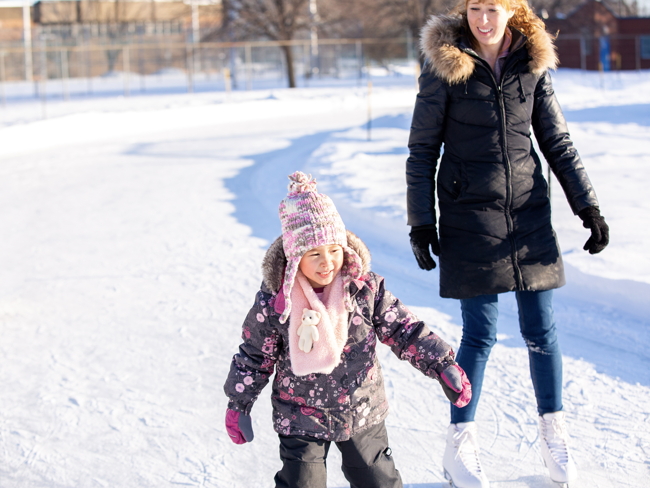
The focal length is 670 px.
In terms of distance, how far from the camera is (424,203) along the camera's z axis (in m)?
2.18

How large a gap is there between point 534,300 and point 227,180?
6.41 meters

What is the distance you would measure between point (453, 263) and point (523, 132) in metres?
0.47

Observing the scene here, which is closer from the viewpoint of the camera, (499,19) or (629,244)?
(499,19)

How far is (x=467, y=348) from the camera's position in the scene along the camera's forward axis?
223 centimetres

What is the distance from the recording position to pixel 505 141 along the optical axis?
2.11m

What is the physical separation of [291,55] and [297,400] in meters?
24.6

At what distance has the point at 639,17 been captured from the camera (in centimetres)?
2906

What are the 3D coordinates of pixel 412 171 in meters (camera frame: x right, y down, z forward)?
(0.29, -0.24, 2.22)

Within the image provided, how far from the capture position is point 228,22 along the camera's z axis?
2674 cm

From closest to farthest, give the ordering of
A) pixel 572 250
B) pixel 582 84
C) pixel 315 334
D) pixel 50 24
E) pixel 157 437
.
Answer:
pixel 315 334 → pixel 157 437 → pixel 572 250 → pixel 582 84 → pixel 50 24

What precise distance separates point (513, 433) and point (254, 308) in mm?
1269

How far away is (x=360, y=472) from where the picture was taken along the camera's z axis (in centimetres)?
181

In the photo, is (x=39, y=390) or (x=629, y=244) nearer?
(x=39, y=390)

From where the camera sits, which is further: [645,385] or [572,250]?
[572,250]

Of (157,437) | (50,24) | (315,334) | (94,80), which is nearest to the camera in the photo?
(315,334)

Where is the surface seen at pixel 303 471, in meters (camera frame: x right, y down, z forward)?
(-0.06, 0.60, 1.76)

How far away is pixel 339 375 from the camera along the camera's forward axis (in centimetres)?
180

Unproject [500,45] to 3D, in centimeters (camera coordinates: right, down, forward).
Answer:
(57, -64, 218)

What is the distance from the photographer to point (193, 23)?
102ft

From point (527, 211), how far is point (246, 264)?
2988 mm

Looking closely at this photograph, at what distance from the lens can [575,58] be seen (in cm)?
2869

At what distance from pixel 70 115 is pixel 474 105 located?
13.1 m
